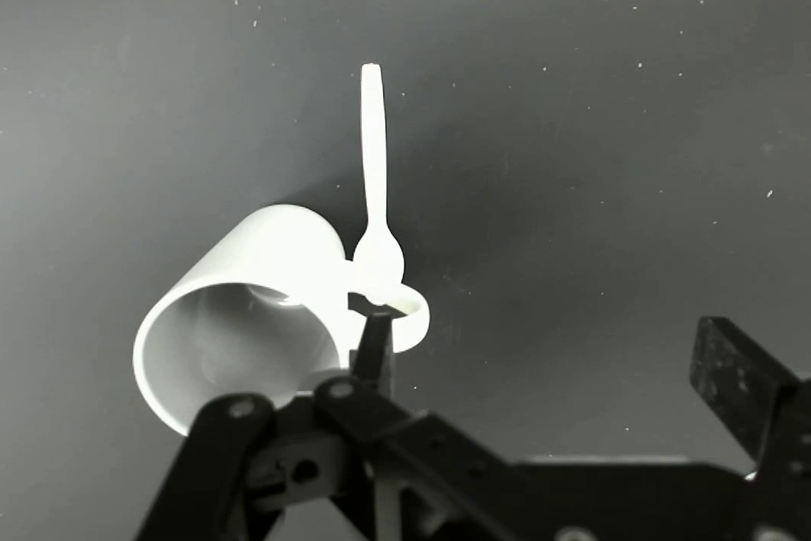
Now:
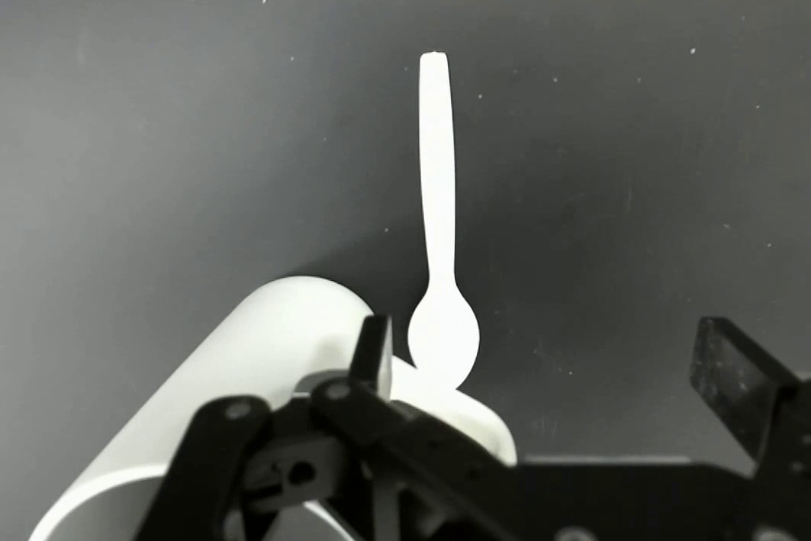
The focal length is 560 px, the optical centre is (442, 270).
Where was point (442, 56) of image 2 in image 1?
[377, 67]
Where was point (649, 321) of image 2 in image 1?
[524, 259]
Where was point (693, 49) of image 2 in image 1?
[546, 71]
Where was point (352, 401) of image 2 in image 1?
on the gripper
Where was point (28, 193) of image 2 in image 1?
[77, 154]
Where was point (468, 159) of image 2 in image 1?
[395, 140]
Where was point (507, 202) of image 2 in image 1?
[423, 171]
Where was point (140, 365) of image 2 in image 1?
[153, 286]
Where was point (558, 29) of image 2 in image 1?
[456, 53]
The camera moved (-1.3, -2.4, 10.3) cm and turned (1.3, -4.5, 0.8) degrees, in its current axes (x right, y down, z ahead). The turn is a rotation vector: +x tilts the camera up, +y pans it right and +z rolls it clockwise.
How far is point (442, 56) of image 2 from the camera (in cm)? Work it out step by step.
Match in image 1: (377, 67)
Lens distortion: small
With the camera's turn undone = (377, 67) rotated by (-1.3, 4.5, -0.8) degrees = (419, 83)
Shift in y = 83 − 56 = 27 px
Pixels from centre = 83 − 270 = -187 px
Depth = (focal length × move down − pixels from centre × move ahead) / shift = (560 × (-2.4) − (-187) × 10.3) / 27 = (-1344 − (-1926.1)) / 27 = 582.1 / 27 = 21.6 cm
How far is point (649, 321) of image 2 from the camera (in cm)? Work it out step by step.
Match in image 1: (524, 259)
Lens distortion: small
With the camera's turn undone = (524, 259) rotated by (-1.3, 4.5, -0.8) degrees = (569, 270)
Shift in x = 569 − 649 = -80 px
Pixels from centre = 569 − 442 = 127 px
Depth = (focal length × move right − pixels from centre × move ahead) / shift = (560 × (-1.3) − 127 × 10.3) / (-80) = (-728 − 1308.1) / (-80) = -2036.1 / (-80) = 25.5 cm
